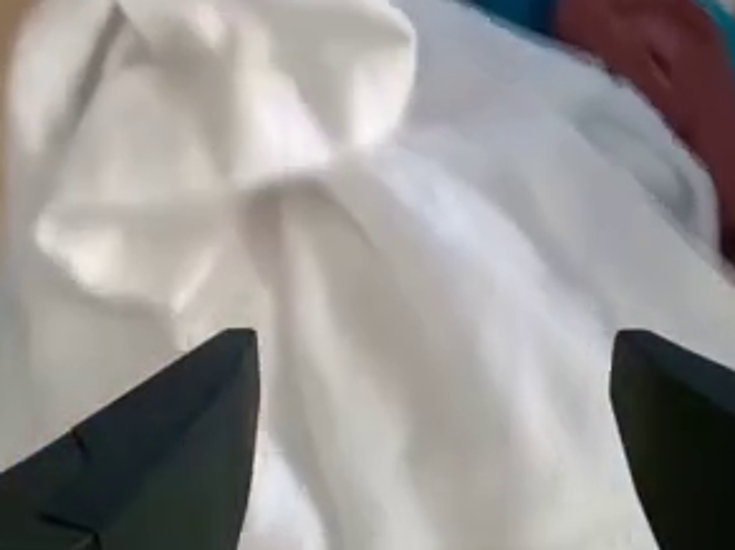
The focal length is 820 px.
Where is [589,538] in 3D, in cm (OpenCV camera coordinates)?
(5.4, 6.4, 20.5)

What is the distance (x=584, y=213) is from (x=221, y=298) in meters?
0.123

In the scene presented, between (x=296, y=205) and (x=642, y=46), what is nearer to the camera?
(x=296, y=205)

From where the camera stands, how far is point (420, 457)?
21.4cm

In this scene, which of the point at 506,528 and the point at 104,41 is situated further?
the point at 104,41

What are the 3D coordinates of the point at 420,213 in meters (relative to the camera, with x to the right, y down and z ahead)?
(0.015, -0.018, 0.239)

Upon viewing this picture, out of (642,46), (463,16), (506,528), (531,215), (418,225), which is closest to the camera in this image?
(506,528)

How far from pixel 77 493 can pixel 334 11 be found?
211 mm

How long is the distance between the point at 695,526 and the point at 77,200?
195 millimetres

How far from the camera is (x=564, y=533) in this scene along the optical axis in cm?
20.4

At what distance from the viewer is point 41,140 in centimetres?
24.5

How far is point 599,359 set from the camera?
0.225m

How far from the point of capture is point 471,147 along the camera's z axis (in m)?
0.282

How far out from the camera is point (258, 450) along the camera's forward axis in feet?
0.718

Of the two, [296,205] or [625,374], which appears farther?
[296,205]

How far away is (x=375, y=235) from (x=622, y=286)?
0.082 m

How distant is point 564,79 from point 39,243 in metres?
0.198

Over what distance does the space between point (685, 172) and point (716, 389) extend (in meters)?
0.245

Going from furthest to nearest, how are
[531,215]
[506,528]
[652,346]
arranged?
[531,215]
[506,528]
[652,346]

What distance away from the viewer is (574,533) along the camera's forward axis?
20.4cm

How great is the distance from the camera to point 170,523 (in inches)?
2.87

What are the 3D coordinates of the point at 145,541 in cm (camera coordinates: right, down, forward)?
(-1.8, 2.1, 6.7)

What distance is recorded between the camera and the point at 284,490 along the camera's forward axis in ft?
0.701
